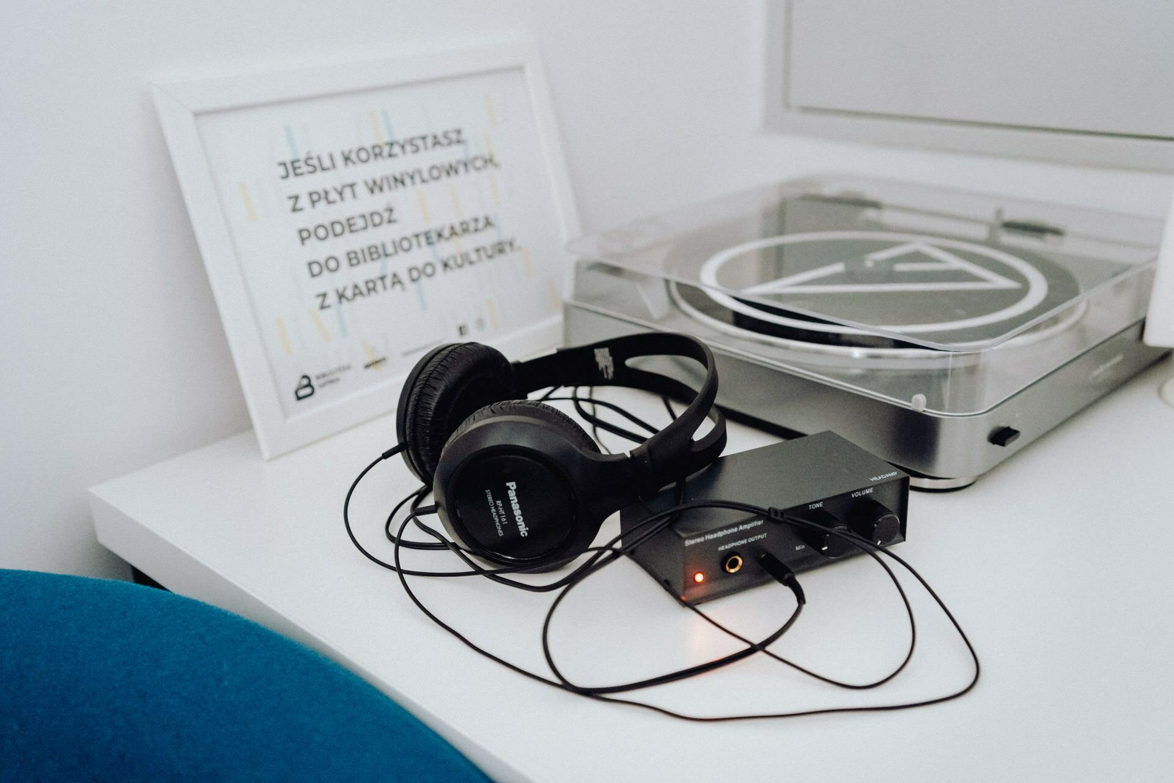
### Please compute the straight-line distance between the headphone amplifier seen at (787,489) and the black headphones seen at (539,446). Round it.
15 centimetres

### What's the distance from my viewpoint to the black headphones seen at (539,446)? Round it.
76 centimetres

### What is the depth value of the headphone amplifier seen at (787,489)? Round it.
82 centimetres

